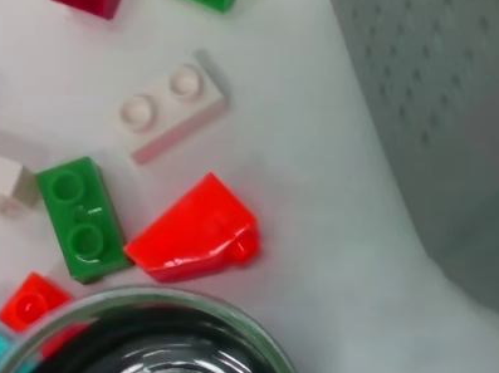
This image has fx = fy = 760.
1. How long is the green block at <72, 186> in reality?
3.3cm
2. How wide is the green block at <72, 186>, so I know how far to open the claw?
1.7cm
